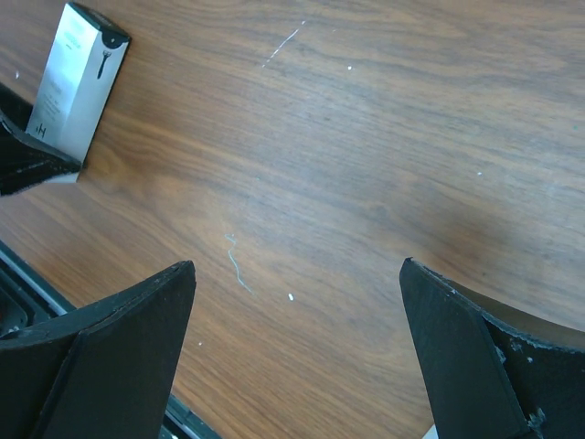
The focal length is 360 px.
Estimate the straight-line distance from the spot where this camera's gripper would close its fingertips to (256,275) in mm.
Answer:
155

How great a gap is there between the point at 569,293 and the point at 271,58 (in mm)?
254

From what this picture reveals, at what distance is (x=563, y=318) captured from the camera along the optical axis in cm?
20.5

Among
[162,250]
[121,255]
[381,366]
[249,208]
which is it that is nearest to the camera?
[381,366]

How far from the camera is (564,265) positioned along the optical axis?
0.203 meters

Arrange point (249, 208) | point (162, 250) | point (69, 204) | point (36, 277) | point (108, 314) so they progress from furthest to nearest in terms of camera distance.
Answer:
point (36, 277), point (69, 204), point (162, 250), point (249, 208), point (108, 314)

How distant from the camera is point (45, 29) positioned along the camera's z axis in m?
0.402

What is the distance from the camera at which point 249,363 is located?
309mm

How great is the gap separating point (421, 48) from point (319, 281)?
17.3 centimetres

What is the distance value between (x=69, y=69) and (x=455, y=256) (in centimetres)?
37.3

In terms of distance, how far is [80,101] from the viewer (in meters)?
0.344

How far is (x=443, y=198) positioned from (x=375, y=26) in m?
0.124

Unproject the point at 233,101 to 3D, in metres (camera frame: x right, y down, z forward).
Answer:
(-0.055, -0.101, 0.295)

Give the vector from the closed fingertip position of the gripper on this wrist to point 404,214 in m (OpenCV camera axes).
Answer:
(0.072, -0.025, 0.092)

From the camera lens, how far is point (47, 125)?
36.1 cm

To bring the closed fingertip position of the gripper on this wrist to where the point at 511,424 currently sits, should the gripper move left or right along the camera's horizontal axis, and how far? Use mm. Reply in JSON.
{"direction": "right", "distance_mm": 45}

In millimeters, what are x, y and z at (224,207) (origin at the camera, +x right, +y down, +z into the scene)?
(-65, -15, 308)

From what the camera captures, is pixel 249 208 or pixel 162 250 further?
pixel 162 250

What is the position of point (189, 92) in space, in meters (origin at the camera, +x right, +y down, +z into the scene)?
(-0.097, -0.117, 0.316)

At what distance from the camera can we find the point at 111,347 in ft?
0.275

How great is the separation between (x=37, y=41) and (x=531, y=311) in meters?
0.551

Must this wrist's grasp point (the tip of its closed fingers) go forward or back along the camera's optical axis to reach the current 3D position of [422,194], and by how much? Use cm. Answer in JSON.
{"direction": "forward", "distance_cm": 8.5}

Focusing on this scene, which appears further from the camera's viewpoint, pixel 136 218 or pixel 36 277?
pixel 36 277

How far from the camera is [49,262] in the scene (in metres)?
0.433

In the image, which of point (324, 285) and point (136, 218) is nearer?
point (324, 285)

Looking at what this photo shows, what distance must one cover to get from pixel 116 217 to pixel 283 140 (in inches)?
8.26

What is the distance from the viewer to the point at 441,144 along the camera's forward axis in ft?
0.746
